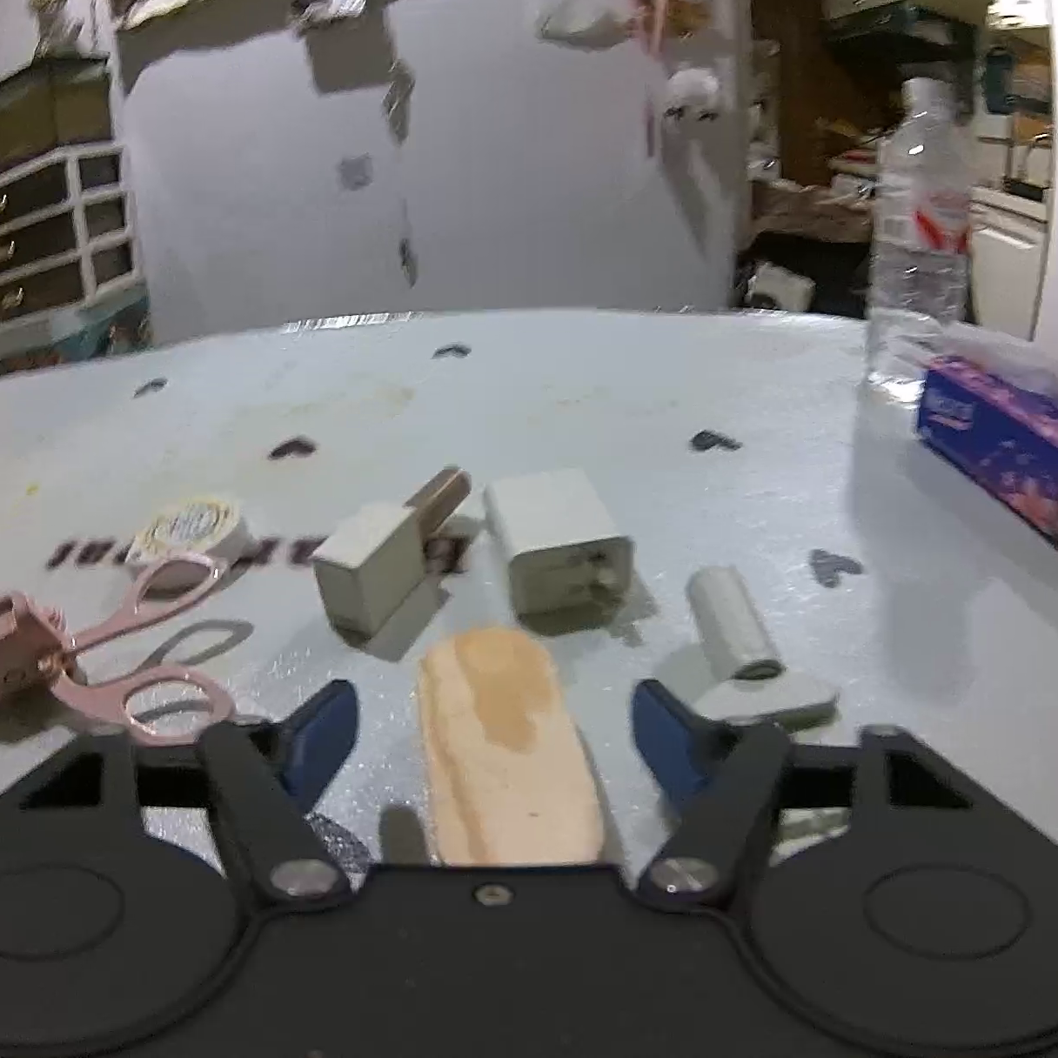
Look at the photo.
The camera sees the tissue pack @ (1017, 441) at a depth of 9.5 inches.
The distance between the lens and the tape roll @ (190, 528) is 10.0 inches.
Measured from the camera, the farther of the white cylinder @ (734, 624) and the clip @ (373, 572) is the clip.
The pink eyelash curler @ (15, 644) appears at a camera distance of 7.0 inches.
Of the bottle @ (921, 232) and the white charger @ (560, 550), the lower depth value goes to the white charger.
